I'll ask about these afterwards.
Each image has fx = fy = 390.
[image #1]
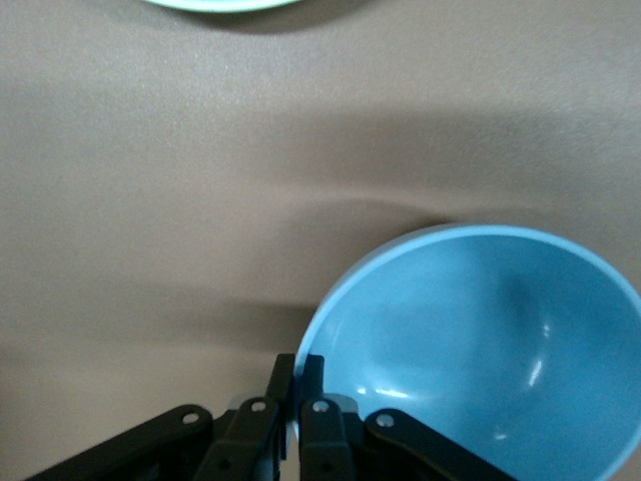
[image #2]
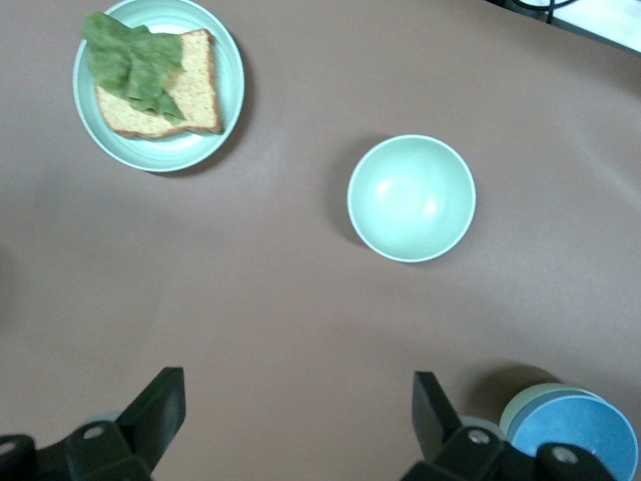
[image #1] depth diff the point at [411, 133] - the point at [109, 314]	-35 mm
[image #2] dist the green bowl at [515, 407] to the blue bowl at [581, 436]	90 mm
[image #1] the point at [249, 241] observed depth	184 mm
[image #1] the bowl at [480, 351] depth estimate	189 mm
